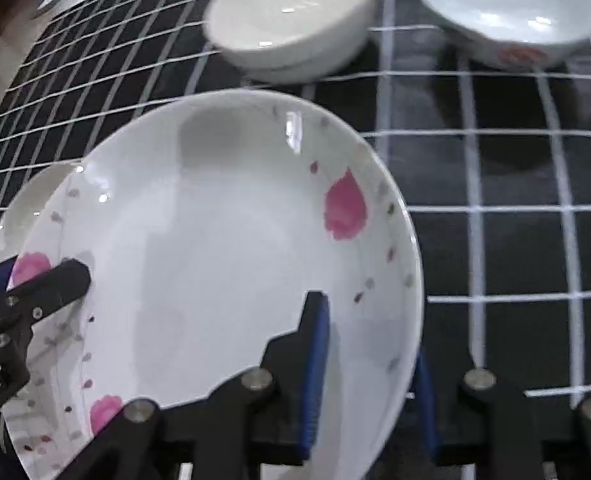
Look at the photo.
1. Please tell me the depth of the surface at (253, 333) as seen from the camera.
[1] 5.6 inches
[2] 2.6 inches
1
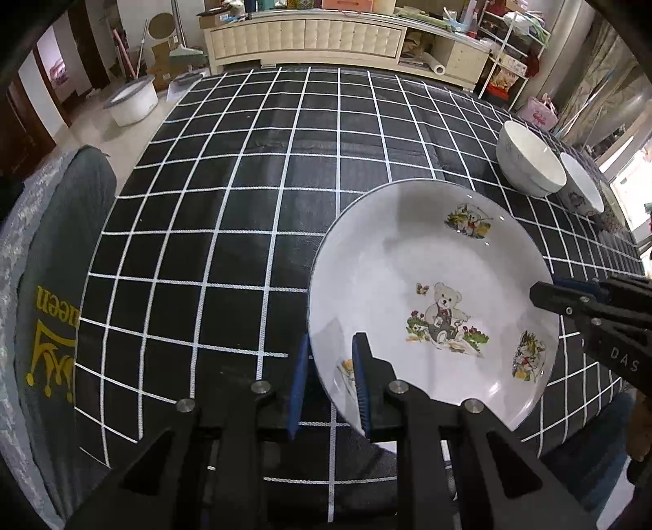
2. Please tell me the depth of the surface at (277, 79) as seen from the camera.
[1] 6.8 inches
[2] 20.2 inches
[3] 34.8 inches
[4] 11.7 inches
4
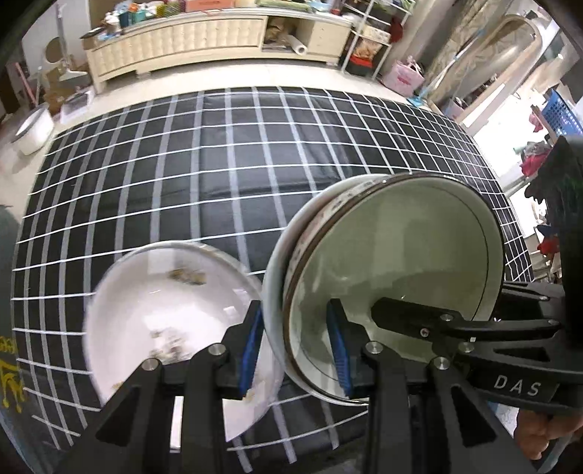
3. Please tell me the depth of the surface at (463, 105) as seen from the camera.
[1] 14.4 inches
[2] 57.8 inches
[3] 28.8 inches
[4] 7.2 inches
2
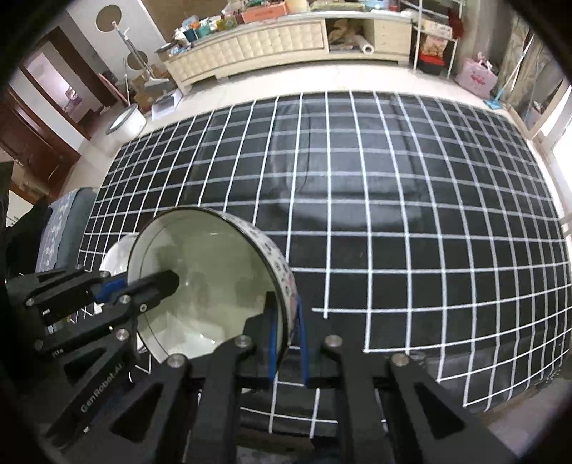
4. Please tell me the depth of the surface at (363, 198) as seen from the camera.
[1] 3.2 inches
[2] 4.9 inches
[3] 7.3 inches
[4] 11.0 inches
4
